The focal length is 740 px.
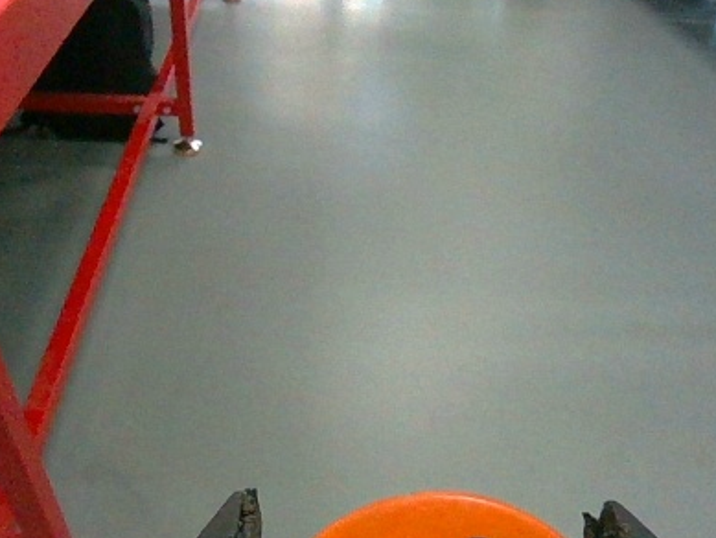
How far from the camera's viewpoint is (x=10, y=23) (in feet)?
2.632

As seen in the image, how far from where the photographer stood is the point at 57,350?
130.6 centimetres

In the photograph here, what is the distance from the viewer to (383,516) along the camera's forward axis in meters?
0.081

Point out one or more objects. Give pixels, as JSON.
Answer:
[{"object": "floor", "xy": [494, 223]}]

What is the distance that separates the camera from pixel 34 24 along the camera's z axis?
87.2cm
